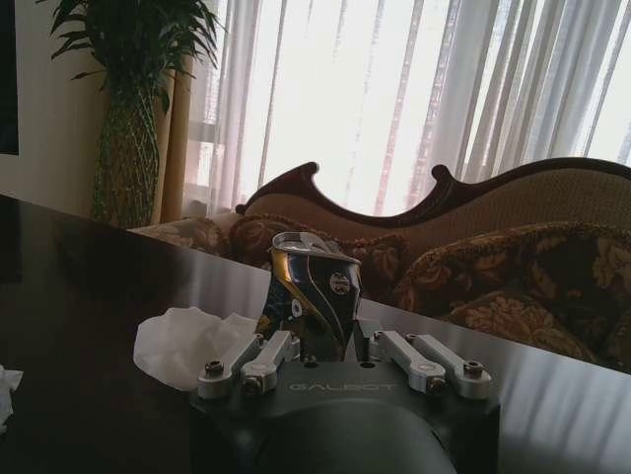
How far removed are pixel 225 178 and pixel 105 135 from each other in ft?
2.735

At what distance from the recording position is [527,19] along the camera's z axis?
1852mm

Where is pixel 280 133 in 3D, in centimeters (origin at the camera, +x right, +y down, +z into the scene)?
(-18.9, -64.6, 235.8)

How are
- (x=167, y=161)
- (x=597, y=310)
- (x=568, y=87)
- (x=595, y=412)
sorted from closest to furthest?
(x=595, y=412), (x=597, y=310), (x=568, y=87), (x=167, y=161)

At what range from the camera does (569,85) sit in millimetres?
1841

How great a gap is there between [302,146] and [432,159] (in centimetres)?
76.0

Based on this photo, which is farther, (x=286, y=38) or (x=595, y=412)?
(x=286, y=38)

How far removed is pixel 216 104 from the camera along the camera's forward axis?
2.523 meters

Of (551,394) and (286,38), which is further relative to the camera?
(286,38)

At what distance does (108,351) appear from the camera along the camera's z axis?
0.840ft

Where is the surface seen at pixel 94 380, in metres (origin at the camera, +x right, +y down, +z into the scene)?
(-0.128, 0.083, 0.225)

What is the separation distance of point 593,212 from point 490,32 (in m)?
1.129

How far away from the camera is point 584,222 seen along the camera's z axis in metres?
1.181

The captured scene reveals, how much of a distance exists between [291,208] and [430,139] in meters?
0.913

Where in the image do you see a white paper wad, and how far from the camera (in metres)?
[182, 341], 0.233 metres

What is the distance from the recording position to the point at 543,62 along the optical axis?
185.7 cm

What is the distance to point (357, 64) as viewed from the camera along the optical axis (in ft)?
7.028

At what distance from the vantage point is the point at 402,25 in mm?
2032
